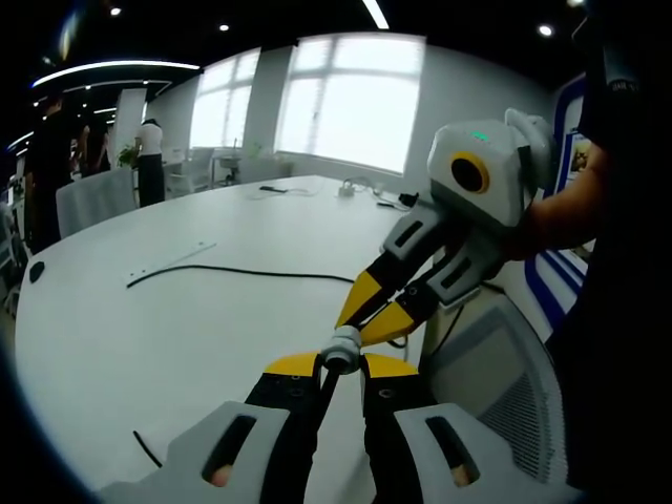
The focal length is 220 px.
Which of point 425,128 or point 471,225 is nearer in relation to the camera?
point 471,225

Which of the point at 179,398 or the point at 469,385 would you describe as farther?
the point at 469,385

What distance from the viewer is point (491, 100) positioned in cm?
146.9

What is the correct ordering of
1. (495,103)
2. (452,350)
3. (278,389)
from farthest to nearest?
(495,103) → (452,350) → (278,389)

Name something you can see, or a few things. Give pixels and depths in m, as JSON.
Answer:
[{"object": "gland", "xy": [342, 345], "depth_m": 0.105}]

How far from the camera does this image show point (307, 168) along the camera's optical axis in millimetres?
2720

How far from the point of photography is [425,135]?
1978 millimetres

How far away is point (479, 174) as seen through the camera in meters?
0.100

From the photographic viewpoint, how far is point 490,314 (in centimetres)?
27.1

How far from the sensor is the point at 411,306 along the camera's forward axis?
135 mm

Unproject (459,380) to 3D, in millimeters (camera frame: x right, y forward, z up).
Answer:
(181, 262, -190)

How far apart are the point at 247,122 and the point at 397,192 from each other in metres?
2.604

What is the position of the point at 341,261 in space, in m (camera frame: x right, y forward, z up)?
(0.005, 0.602, -0.019)

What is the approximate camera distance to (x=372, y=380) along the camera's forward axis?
0.080m

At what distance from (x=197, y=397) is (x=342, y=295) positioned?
1.123ft

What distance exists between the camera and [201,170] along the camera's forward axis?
260.3 cm

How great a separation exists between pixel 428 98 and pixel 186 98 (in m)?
5.163

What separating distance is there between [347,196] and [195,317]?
123.2 centimetres
